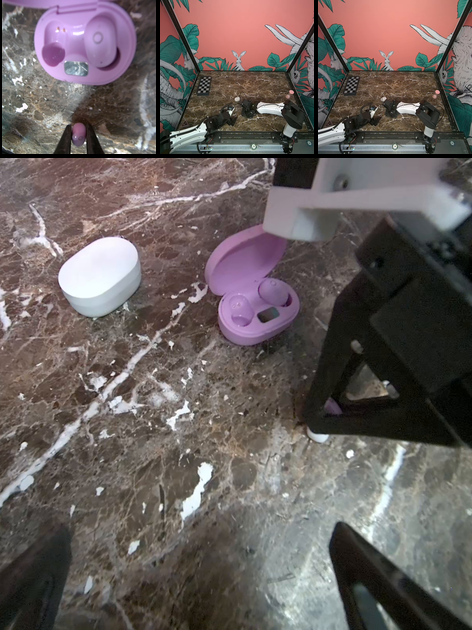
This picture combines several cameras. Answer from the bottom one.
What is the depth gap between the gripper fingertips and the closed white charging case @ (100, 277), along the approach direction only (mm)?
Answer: The forward offset of the closed white charging case @ (100, 277) from the gripper's fingertips along the gripper's pointing direction is 131 mm.
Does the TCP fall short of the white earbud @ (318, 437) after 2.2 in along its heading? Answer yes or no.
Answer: yes
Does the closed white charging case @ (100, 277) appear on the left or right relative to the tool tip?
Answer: To grasp the closed white charging case @ (100, 277), the jaws have to slide left.
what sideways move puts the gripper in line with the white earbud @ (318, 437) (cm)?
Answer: The left/right gap between the gripper fingers and the white earbud @ (318, 437) measures 7.8 cm to the right.
